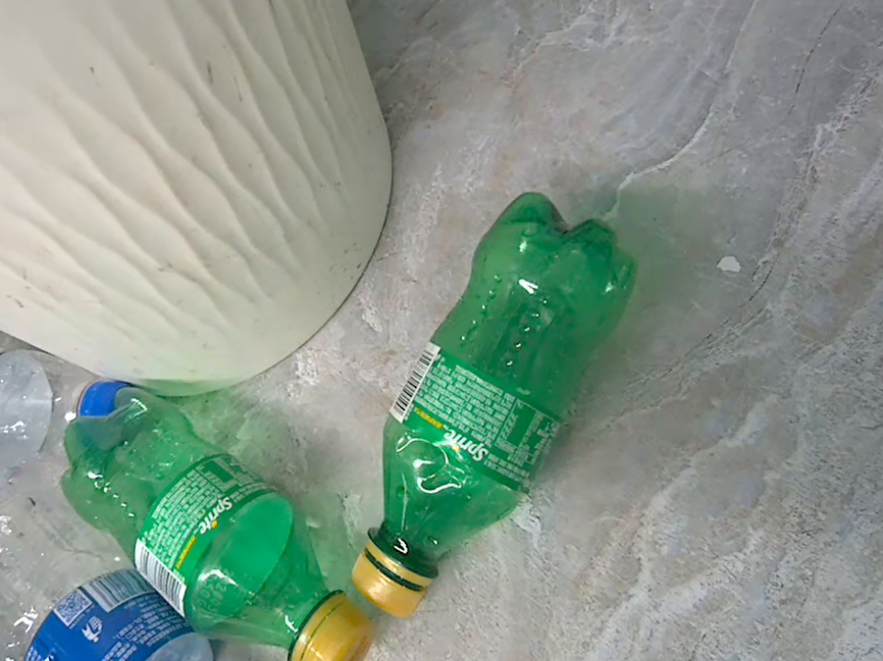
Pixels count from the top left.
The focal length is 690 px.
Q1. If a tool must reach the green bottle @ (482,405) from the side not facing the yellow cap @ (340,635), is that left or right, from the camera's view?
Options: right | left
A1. right

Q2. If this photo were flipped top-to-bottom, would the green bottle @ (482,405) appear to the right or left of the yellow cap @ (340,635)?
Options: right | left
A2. right

